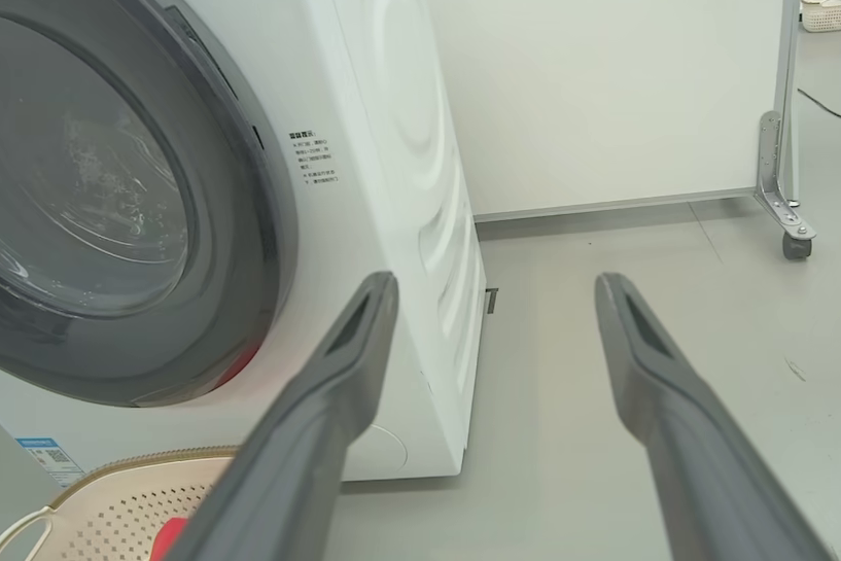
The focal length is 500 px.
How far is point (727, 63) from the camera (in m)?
0.770
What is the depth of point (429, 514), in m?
0.550
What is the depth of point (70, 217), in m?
0.468
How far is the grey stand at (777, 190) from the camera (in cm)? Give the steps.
Actual size ≈ 22.0 cm
Endpoints: (760, 128), (797, 258)
Size in pixels = √((797 − 760)² + (258 − 128)²) = 135 px
Distance from the camera = focal length × actual size / size in pixels = 500 × 22.0 / 135 = 81.5 cm
